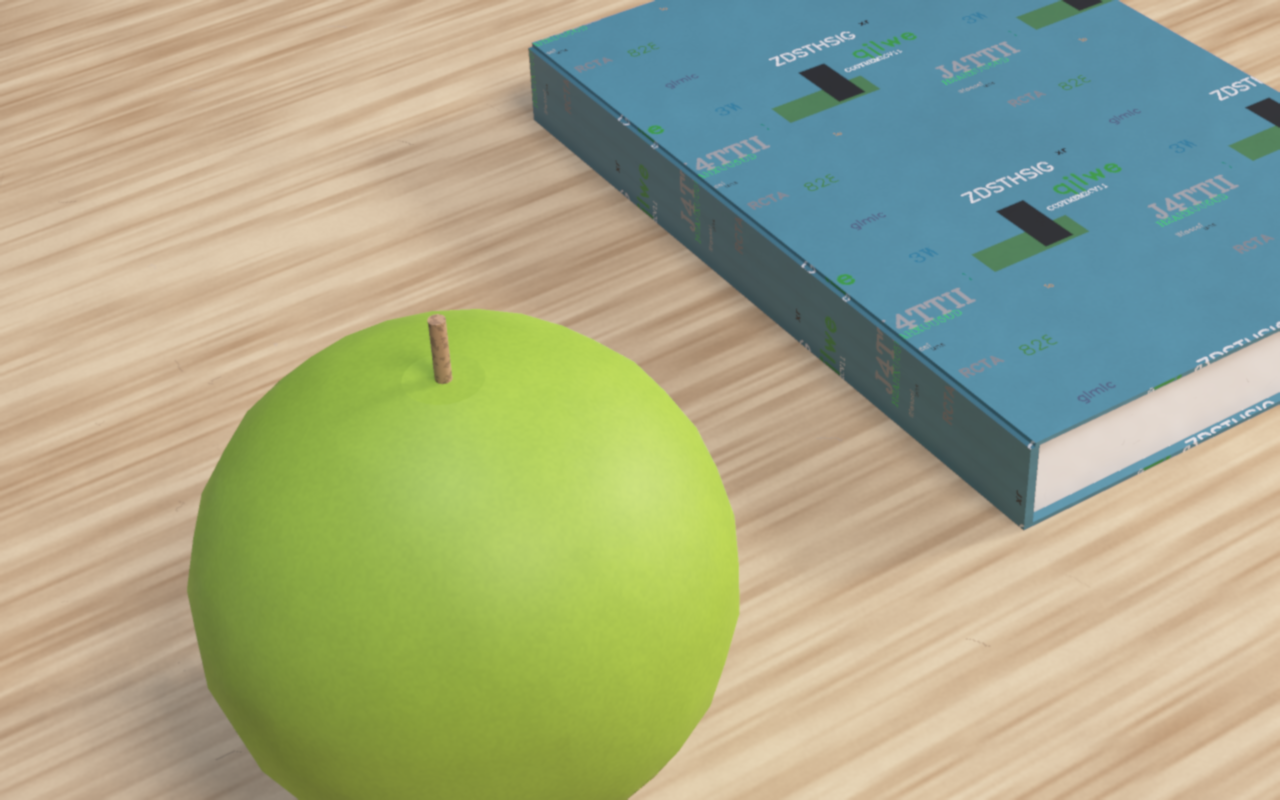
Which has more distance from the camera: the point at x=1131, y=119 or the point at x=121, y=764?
The point at x=1131, y=119
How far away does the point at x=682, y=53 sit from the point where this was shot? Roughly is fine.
49 cm
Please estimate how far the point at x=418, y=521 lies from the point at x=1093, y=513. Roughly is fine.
15 cm
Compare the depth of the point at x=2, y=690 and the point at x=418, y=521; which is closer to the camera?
The point at x=418, y=521
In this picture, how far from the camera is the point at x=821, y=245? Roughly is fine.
43 cm
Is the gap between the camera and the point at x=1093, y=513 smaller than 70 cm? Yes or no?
Yes
